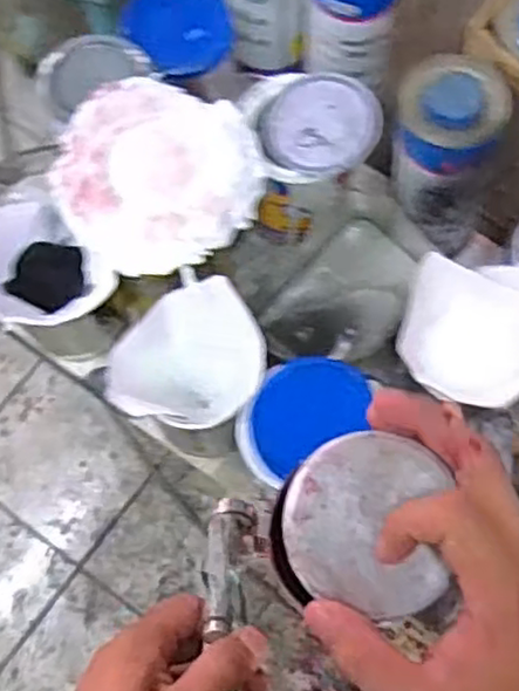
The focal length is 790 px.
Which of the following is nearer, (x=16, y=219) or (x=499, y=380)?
(x=499, y=380)

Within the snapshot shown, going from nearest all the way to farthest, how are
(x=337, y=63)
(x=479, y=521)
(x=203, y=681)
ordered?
(x=479, y=521)
(x=203, y=681)
(x=337, y=63)

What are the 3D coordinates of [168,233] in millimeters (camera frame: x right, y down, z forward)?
(-70, -87, 631)

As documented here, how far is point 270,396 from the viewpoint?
615 millimetres

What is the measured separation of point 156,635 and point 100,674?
33mm

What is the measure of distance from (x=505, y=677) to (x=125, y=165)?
0.492 m

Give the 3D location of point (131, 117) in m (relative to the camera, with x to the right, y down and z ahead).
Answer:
(-0.104, -0.187, 0.671)

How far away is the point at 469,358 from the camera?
62.8cm

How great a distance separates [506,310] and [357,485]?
354 millimetres

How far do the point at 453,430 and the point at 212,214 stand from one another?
362 millimetres

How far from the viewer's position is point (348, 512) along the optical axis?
329 mm

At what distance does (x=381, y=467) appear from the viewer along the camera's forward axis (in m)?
0.332

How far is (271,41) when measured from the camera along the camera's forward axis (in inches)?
32.54

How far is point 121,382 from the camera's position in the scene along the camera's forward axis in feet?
2.122

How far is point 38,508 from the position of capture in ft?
4.889

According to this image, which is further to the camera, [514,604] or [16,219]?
[16,219]

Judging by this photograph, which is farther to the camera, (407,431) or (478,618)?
(407,431)

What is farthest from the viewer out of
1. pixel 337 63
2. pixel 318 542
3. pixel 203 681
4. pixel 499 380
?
pixel 337 63

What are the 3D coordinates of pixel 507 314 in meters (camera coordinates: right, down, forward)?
(0.202, -0.025, 0.634)

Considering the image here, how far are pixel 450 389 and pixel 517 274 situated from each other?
0.113 meters

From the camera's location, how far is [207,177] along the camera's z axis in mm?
660

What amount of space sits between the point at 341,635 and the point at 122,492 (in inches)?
47.51

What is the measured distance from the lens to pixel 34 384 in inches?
62.35
